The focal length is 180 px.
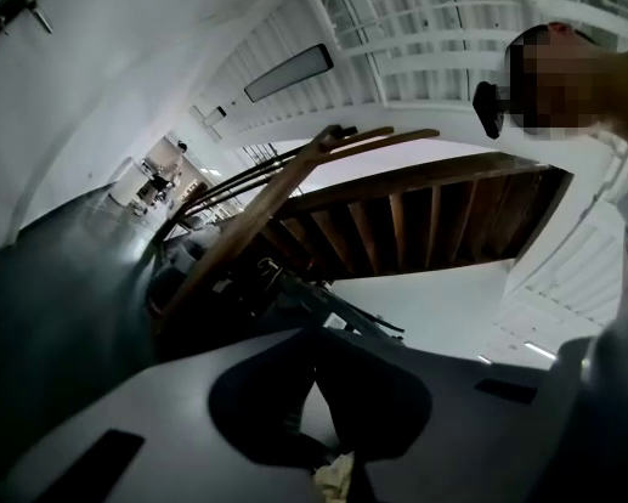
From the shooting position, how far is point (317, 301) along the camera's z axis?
0.79 meters

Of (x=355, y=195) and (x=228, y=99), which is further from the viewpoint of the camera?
(x=228, y=99)

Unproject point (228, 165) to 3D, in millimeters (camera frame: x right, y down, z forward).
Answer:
(-2515, -2516, 4762)

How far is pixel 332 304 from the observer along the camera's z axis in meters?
0.78

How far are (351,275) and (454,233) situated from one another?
117.1 cm

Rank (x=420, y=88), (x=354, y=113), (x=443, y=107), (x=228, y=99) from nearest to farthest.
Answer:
(x=443, y=107) < (x=420, y=88) < (x=354, y=113) < (x=228, y=99)

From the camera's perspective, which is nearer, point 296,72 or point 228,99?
point 296,72

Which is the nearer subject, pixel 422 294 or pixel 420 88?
pixel 420 88

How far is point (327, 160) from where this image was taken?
1.36 metres

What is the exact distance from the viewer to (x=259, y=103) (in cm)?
206.4

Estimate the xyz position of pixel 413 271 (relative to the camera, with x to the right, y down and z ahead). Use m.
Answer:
(1.084, 0.228, 1.861)

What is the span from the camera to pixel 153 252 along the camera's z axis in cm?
215.2

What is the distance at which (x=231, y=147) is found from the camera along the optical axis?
11.905 ft

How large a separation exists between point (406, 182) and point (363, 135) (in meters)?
0.64

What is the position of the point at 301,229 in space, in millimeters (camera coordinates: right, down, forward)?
(-106, -197, 1588)

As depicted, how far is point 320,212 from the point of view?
133.9 cm

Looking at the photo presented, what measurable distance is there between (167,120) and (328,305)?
404.6cm

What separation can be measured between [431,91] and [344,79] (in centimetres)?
76.4

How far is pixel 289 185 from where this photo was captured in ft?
4.46

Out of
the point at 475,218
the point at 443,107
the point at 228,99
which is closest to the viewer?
the point at 443,107

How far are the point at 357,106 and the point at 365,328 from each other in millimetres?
1807

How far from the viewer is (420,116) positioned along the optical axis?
3.148 ft

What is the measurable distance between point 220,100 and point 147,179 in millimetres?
1929
